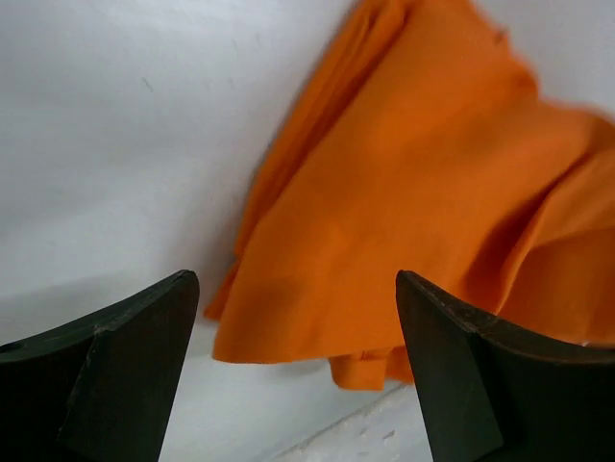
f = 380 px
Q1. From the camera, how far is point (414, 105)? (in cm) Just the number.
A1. 23

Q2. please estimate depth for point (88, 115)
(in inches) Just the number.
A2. 7

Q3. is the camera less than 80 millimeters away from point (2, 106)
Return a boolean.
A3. False

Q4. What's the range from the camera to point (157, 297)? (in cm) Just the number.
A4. 11

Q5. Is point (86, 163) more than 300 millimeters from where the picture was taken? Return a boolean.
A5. False

